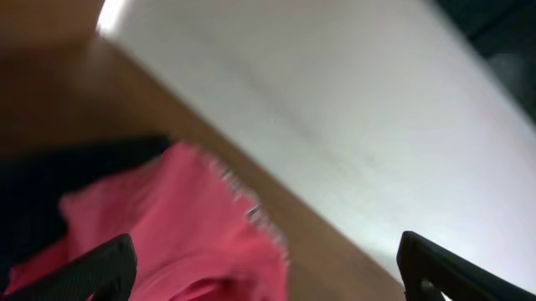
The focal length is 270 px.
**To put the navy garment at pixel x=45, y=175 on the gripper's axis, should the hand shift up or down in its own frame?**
down

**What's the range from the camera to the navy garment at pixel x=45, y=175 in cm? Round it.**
30

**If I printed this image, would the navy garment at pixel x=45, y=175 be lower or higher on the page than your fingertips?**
higher

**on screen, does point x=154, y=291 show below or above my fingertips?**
below

